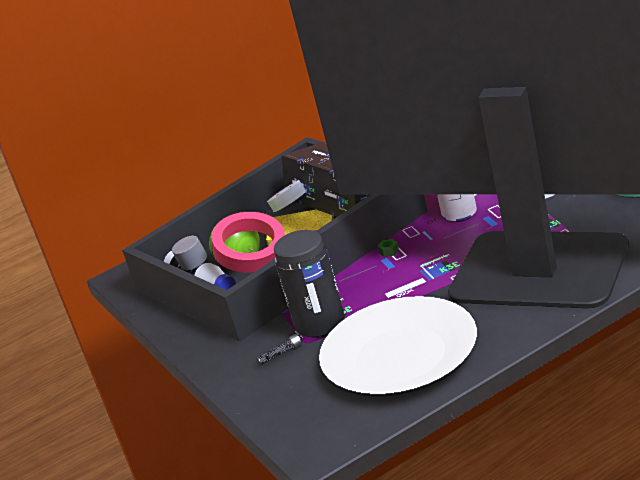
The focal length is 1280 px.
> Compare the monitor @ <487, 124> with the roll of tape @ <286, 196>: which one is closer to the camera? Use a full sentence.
Looking at the monitor @ <487, 124> and the roll of tape @ <286, 196>, the camera sits closer to the monitor.
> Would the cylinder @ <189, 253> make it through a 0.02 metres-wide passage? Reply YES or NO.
NO
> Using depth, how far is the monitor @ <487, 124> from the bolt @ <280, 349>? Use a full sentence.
The distance of the monitor @ <487, 124> from the bolt @ <280, 349> is about 0.40 metres.
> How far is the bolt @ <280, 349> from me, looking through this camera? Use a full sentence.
From the look of it, the bolt @ <280, 349> is 1.70 metres from the camera.
